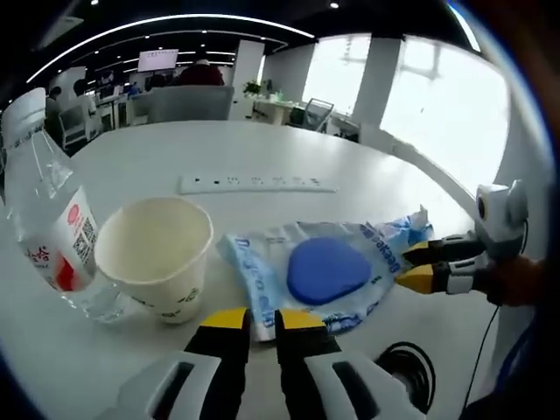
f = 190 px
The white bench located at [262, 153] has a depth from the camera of 17.3 inches.
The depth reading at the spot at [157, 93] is 26.4 inches.
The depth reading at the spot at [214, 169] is 13.3 inches.
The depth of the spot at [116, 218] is 3.8 inches.
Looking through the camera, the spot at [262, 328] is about 4.9 inches away.
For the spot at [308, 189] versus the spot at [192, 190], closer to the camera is the spot at [192, 190].
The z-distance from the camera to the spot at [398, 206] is 14.7 inches.
